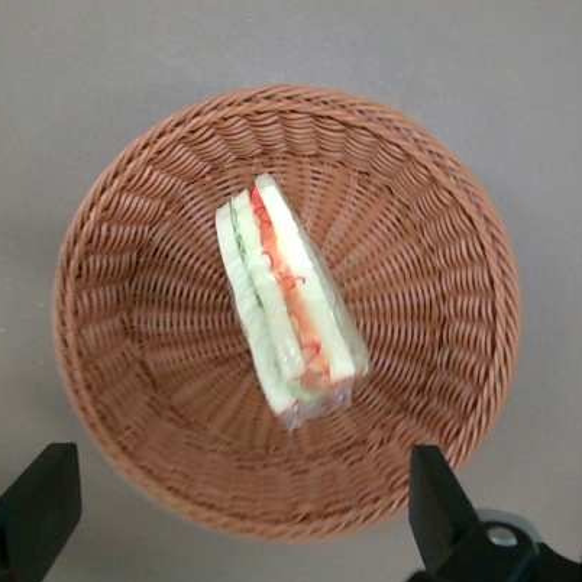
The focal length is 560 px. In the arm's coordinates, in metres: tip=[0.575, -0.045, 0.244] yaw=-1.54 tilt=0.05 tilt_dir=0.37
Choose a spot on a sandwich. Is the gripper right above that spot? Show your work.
Sandwich: at (287, 301)
Going straight down, the gripper lands at: (269, 346)
Offset right in the image ≈ 0.010 m
Offset up in the image ≈ 0.020 m
Image right, in the arm's axes = (cos(yaw), sin(yaw)) = (cos(-1.54), sin(-1.54)) = (0.031, -1.000)
Image up, in the arm's axes = (-sin(yaw), cos(yaw)) = (1.000, 0.031)
Move = offset right × image right + offset up × image up = 0.010 × (0.031, -1.000) + 0.020 × (1.000, 0.031) = (0.020, -0.009) m
Goal = tip + move = (0.575, -0.045) + (0.020, -0.009) = (0.595, -0.054) m
Length of the move = √(0.020² + (-0.009)²) = 0.022 m
Lined up (within 0.02 m)? 0.022 ≥ 0.02, so no
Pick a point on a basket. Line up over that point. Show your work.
Basket: at (128, 352)
Going straight down, the gripper lands at: (269, 346)
Offset right in the image ≈ -0.105 m
Offset up in the image ≈ -0.030 m
Image right, in the arm's axes = (cos(yaw), sin(yaw)) = (cos(-1.54), sin(-1.54)) = (0.031, -1.000)
Image up, in the arm's axes = (-sin(yaw), cos(yaw)) = (1.000, 0.031)
Move = offset right × image right + offset up × image up = -0.105 × (0.031, -1.000) + (-0.030) × (1.000, 0.031) = (-0.033, 0.104) m
Goal = tip + move = (0.575, -0.045) + (-0.033, 0.104) = (0.542, 0.059) m
Length of the move = √((-0.033)² + 0.104²) = 0.109 m
Already lined up (within 0.02 m)? 0.109 ≥ 0.02, so no
